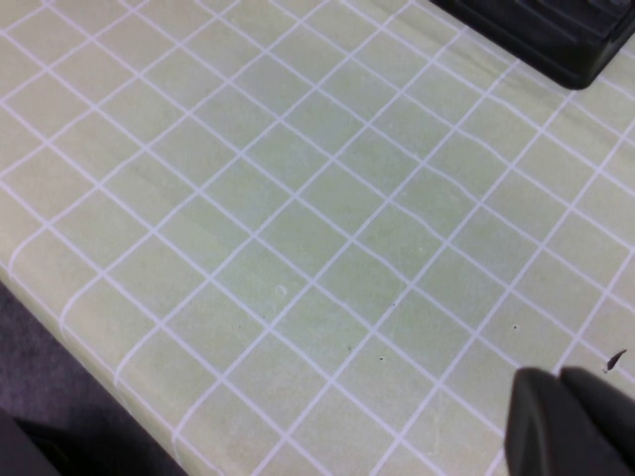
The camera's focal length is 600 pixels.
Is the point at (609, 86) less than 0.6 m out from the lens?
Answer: Yep.
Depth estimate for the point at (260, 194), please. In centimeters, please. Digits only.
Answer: 40
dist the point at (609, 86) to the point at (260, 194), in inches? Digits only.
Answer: 11
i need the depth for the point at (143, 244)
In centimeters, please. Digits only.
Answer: 37
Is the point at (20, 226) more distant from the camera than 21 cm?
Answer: Yep.
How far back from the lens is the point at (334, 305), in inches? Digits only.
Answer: 14
